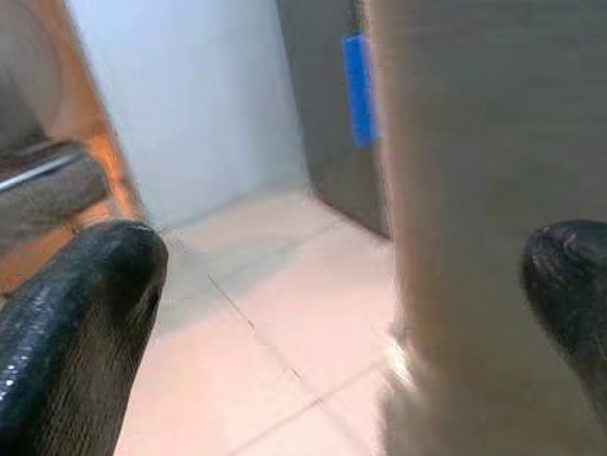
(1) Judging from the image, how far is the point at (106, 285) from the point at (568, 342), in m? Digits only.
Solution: 0.071
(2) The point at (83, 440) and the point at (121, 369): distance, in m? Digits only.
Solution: 0.015
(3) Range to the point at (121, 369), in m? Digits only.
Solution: 0.086
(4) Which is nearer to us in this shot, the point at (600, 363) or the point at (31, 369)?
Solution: point at (31, 369)
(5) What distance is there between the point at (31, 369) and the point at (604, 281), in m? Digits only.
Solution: 0.073
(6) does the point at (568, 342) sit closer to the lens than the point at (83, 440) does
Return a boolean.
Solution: false
